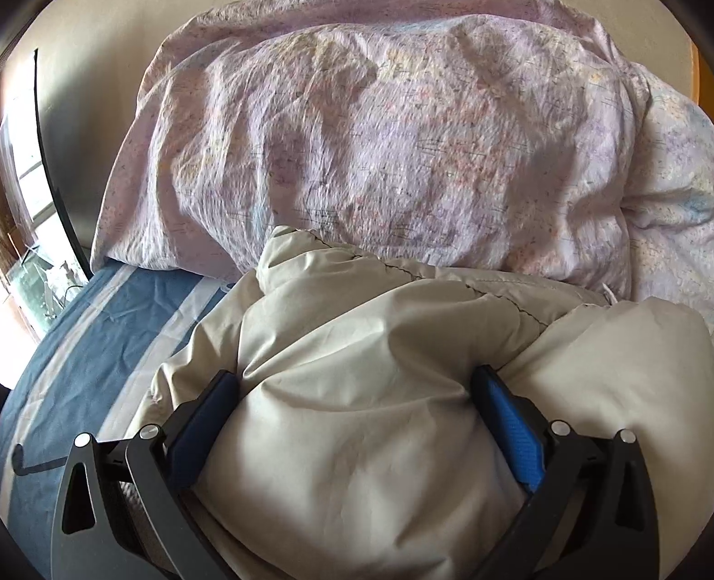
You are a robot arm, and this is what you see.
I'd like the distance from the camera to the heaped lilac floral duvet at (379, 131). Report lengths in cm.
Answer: 16.1 centimeters
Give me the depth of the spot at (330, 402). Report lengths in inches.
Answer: 3.3 inches
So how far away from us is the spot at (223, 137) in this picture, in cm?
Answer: 17.5 centimeters
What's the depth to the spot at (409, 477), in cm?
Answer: 6.7 centimeters
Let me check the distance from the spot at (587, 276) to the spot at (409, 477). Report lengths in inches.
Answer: 7.8 inches
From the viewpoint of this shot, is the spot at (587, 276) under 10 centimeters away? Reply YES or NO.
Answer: NO
